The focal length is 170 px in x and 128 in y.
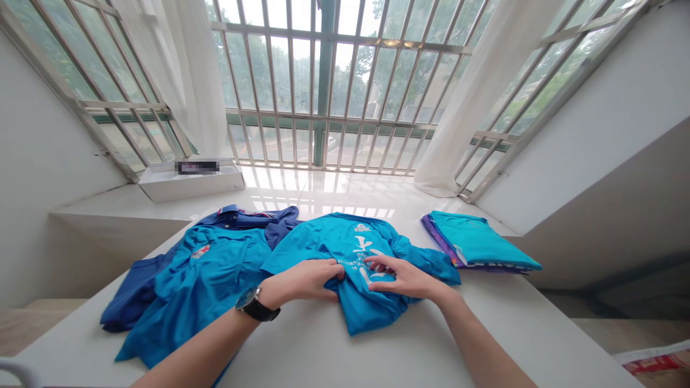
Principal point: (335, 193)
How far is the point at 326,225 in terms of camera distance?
530mm

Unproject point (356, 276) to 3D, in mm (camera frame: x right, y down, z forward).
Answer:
(43, 228, 344)

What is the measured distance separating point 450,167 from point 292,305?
1080 millimetres

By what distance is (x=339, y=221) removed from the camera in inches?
22.06

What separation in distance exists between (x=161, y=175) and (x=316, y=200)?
0.958 metres

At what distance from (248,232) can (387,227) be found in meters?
0.400

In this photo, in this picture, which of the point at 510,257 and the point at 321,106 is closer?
the point at 510,257

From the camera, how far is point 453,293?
0.283 m

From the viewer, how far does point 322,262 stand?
0.335 meters

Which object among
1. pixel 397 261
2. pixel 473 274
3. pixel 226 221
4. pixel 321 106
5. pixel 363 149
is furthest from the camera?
pixel 363 149

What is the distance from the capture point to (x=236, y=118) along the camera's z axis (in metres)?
1.030

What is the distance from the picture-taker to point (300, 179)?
1254 millimetres

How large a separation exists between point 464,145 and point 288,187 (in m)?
1.186

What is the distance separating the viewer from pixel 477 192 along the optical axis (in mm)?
870

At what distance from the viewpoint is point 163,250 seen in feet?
1.349

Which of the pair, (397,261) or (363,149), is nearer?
(397,261)

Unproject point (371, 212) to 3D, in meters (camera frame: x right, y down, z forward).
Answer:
(0.321, 0.226, 1.502)

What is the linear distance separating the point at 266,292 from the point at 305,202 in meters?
1.240

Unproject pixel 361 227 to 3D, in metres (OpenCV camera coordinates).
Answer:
(0.082, 0.145, 0.540)

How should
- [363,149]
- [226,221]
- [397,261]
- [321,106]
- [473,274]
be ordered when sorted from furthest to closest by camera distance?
[363,149]
[321,106]
[226,221]
[473,274]
[397,261]

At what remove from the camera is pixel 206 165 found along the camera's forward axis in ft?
3.107

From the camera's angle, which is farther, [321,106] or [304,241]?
[321,106]

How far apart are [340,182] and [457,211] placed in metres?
0.766
